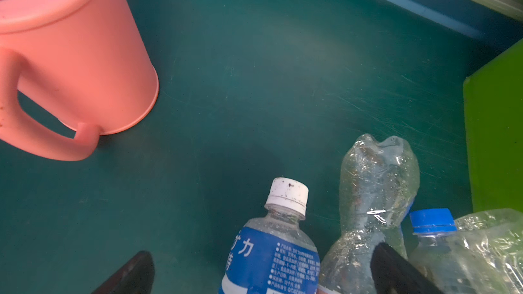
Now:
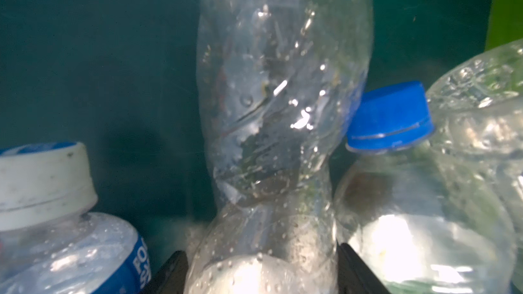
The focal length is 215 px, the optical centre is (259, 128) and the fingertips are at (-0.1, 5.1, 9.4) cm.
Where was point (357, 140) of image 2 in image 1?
[418, 227]
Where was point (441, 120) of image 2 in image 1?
[458, 234]
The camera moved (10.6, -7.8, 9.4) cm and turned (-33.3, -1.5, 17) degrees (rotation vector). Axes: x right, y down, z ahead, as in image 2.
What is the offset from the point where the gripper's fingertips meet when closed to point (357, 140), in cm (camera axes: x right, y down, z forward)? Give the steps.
Match in image 1: (418, 227)
Lens distortion: small, but non-square pixels can throw off triangulation
Estimated depth ≈ 9.1 cm
Right of the camera = (x − centre x) × depth / focal length = (357 − 259) × 9.1 / 215 = 4.1 cm
Down from the camera = (y − centre y) × depth / focal length = (140 − 128) × 9.1 / 215 = 0.5 cm
Offset = (right, down, depth) − fingertips = (4.1, 0.5, 9.1) − (-0.1, 5.1, 9.4) = (4.2, -4.6, -0.3) cm
Between the fingers? no
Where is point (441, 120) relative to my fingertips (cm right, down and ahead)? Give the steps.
Match in image 1: (458, 234)
Lens distortion: small, but non-square pixels can throw off triangulation
Estimated depth ≈ 9.6 cm
Right of the camera = (x − centre x) × depth / focal length = (441 − 259) × 9.6 / 215 = 8.1 cm
Down from the camera = (y − centre y) × depth / focal length = (120 − 128) × 9.6 / 215 = -0.4 cm
Offset = (right, down, depth) − fingertips = (8.1, -0.4, 9.6) − (-0.1, 5.1, 9.4) = (8.2, -5.5, 0.2) cm
Between the fingers? no
